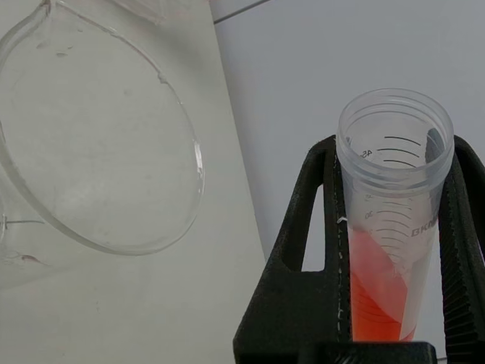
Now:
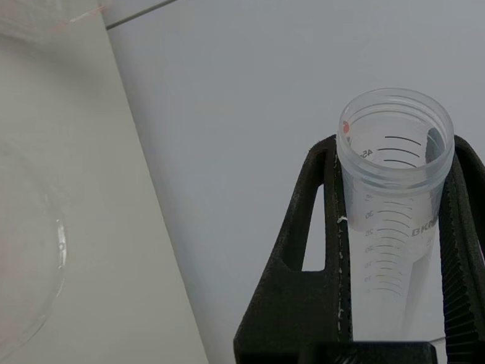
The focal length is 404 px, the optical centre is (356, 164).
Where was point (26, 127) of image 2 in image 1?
[149, 95]
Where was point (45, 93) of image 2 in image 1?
[164, 68]
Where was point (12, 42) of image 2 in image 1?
[143, 22]
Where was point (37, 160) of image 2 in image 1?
[155, 125]
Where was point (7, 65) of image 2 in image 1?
[138, 41]
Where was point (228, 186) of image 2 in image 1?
hidden
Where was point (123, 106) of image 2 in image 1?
[223, 91]
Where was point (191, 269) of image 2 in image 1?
hidden
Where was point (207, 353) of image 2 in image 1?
hidden
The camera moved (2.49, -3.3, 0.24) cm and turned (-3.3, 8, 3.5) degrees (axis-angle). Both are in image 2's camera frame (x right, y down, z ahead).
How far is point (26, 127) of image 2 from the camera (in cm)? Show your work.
Match in image 1: (149, 95)
Lens distortion: small
Without the rotation = (149, 95) rotated by (3.3, -8, -3.5) degrees = (64, 79)
Disparity in y = 79 - 127 = -48 px
Pixels from centre = 79 - 164 = -85 px
Depth = (focal length · move down - pixels from centre · move ahead) / disparity = (404 · (-3.3) - (-85) · 0.24) / (-48) = (-1333.2 - (-20.4)) / (-48) = -1312.8 / (-48) = 27.3 cm
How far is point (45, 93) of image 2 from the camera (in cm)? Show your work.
Match in image 1: (164, 68)
Lens distortion: small
Without the rotation = (164, 68) rotated by (3.3, -8, -3.5) degrees = (79, 49)
Disparity in y = 49 - 93 = -44 px
Pixels from centre = 49 - 164 = -115 px
Depth = (focal length · move down - pixels from centre · move ahead) / disparity = (404 · (-3.3) - (-115) · 0.24) / (-44) = (-1333.2 - (-27.6)) / (-44) = -1305.6 / (-44) = 29.7 cm
